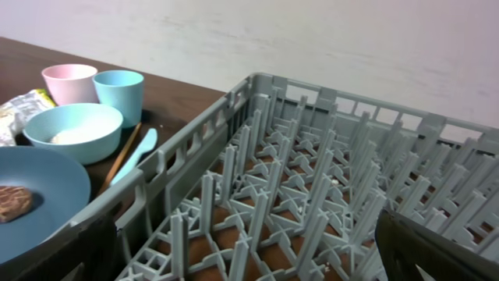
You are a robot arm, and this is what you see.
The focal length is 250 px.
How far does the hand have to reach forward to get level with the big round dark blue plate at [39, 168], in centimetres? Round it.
Something like 18 cm.
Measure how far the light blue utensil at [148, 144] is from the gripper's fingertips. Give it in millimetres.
Something like 348 mm.
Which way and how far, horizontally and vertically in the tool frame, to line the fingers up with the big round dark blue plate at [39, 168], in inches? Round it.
You'd move 10 in left and 3 in down.
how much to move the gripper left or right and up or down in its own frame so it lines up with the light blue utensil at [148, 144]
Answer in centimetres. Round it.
Shift 16 cm left and 10 cm down.
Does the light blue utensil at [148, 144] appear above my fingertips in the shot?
Yes.
